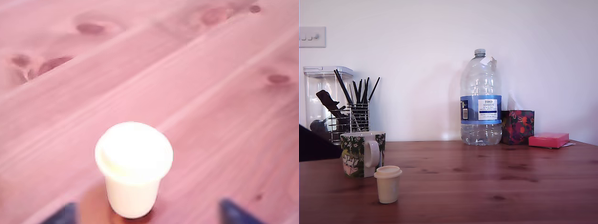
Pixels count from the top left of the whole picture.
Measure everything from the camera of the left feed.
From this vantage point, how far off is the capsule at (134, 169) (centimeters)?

19.3 cm.

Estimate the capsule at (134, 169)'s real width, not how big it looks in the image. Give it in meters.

0.034 m.

